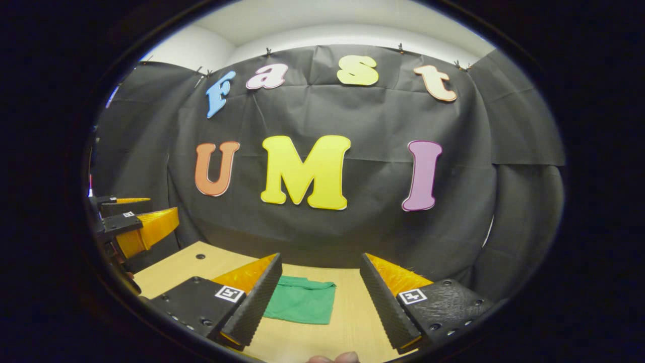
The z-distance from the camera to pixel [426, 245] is 583 mm.
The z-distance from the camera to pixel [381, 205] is 577 mm.
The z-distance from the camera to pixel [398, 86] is 574 mm.
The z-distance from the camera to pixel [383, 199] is 575 mm.
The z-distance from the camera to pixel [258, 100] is 633 mm.
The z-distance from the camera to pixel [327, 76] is 593 mm.
